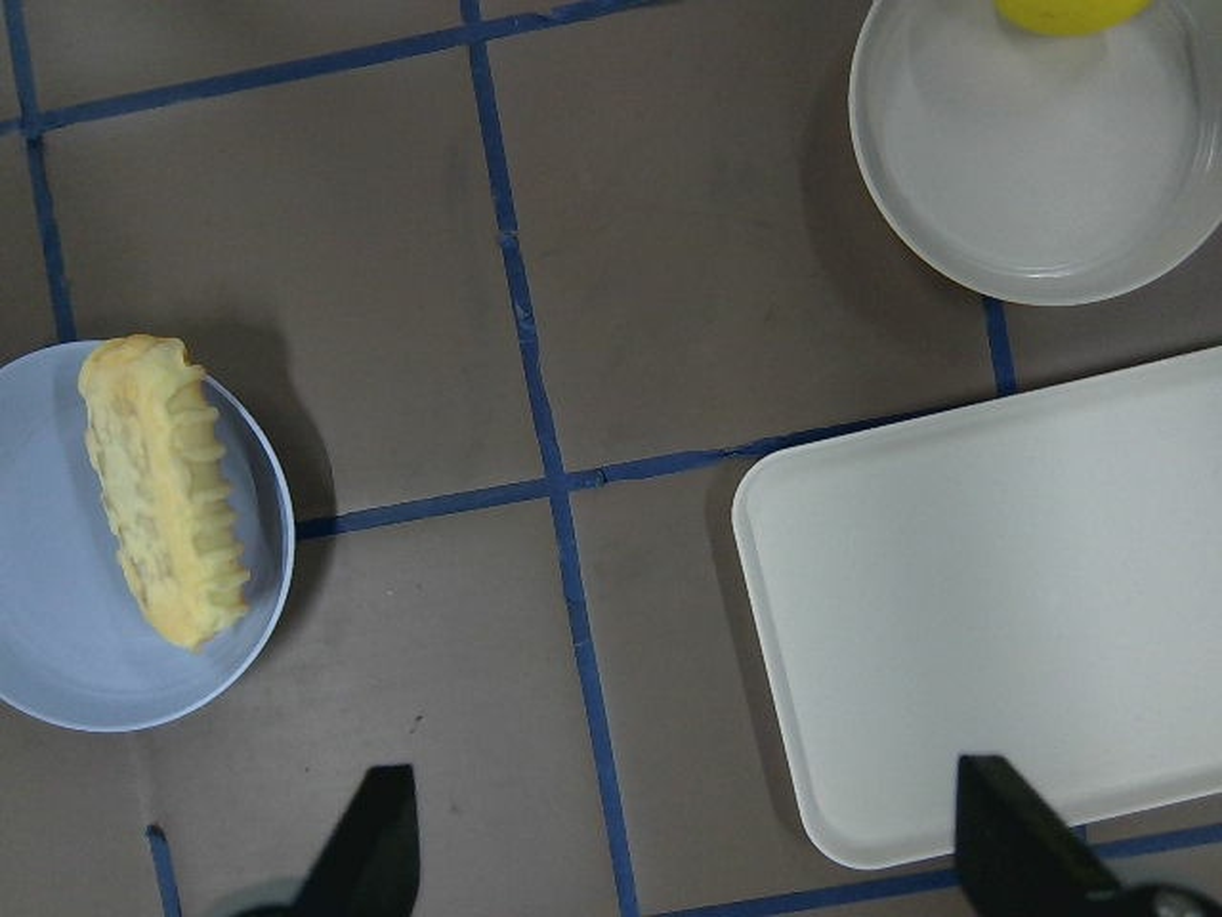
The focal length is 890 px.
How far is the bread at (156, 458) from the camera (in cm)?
43.2
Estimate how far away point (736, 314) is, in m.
0.461
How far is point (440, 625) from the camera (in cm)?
47.2
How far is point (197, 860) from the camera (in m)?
0.482
